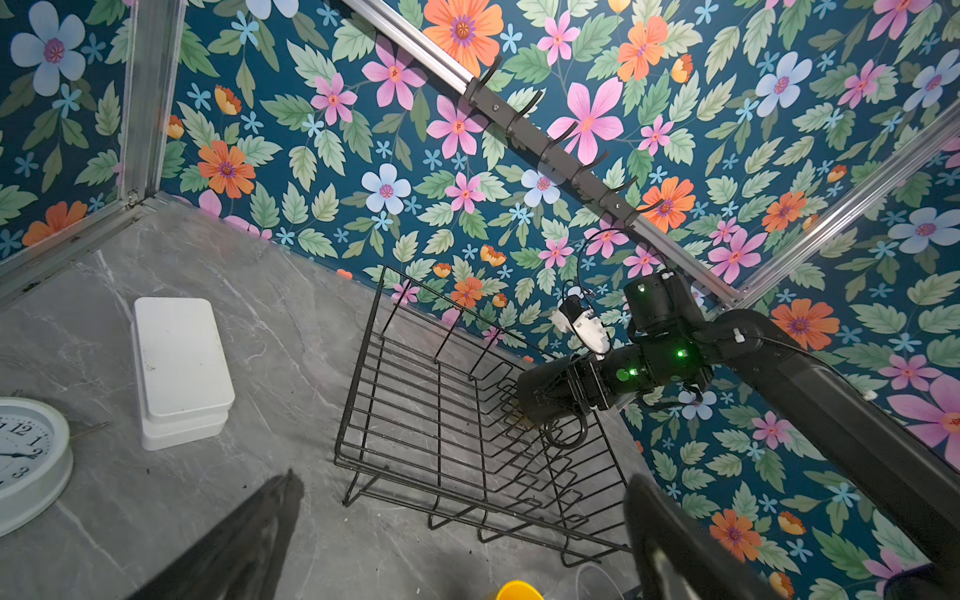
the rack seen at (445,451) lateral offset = 1.9 cm to the left
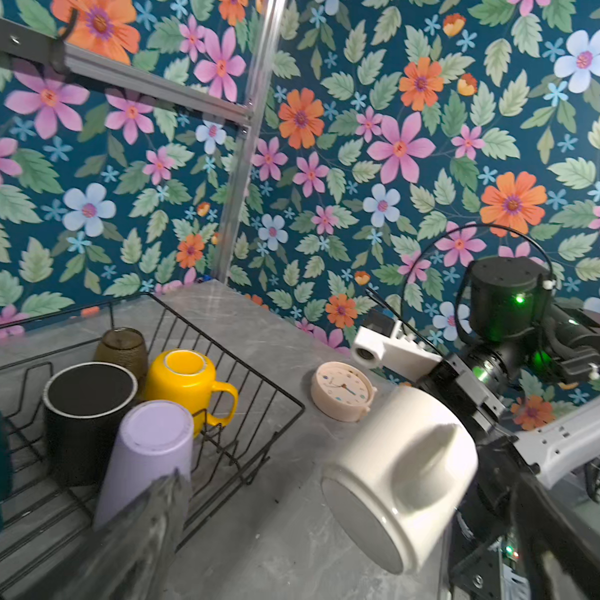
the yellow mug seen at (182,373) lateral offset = 20.1 cm to the left
